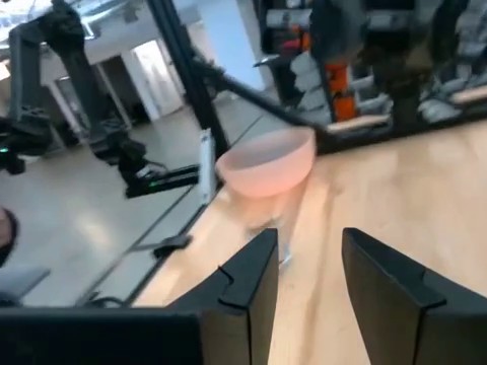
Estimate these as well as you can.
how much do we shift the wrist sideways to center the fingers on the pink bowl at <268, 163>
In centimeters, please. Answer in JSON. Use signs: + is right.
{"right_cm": -2.6}

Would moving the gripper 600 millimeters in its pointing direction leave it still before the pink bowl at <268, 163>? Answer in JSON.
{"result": false}

